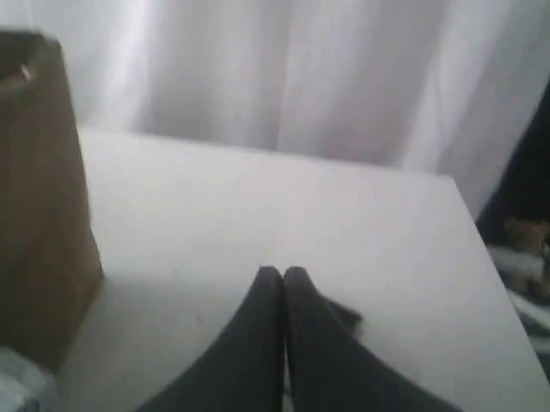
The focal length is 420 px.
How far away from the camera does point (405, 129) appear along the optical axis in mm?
777

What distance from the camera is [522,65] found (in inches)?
27.37

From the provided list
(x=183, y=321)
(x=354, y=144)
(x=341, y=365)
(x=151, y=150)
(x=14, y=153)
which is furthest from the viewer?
(x=354, y=144)

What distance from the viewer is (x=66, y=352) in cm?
37.3

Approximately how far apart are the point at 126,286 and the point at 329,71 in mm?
483

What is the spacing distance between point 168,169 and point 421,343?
0.42 m

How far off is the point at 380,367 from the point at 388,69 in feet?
2.33

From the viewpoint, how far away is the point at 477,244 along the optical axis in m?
0.58

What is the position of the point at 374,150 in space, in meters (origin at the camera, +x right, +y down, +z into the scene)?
(0.190, -0.069, 0.807)

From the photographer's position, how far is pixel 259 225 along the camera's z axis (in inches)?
22.10

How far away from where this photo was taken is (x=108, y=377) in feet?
1.20

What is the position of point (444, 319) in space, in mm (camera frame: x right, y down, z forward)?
(184, 144, 462)

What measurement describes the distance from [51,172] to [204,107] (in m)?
0.51

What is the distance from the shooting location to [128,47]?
753mm

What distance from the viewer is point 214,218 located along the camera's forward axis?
1.846 ft

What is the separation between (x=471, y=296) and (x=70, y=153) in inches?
17.60

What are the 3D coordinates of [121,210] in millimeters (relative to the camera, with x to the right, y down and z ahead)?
(-199, 31, 553)

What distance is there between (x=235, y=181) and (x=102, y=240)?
0.694 feet

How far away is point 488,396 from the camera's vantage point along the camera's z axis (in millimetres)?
393

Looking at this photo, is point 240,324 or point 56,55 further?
point 56,55

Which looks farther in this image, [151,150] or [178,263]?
[151,150]

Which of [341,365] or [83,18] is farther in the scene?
[83,18]

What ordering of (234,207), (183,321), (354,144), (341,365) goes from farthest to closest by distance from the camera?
(354,144) → (234,207) → (183,321) → (341,365)
